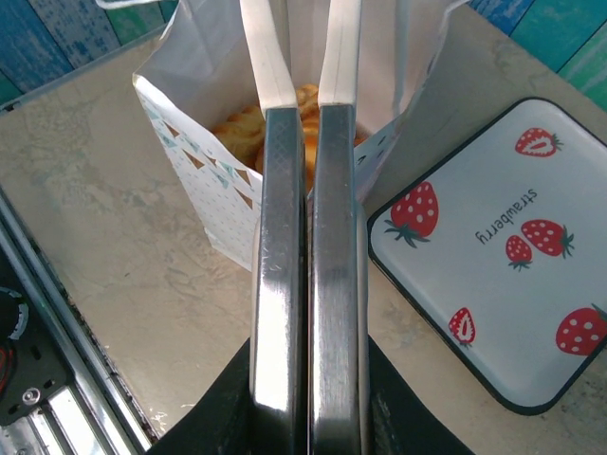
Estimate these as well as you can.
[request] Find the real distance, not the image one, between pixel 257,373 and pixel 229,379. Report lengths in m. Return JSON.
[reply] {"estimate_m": 0.006}
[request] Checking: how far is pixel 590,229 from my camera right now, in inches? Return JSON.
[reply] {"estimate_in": 17.9}
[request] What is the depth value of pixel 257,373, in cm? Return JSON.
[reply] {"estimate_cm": 6.8}
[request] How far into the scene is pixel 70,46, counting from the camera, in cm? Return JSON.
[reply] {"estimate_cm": 53.9}
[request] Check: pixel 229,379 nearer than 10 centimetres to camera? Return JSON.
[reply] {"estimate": true}
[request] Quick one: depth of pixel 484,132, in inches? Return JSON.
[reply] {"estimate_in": 19.4}
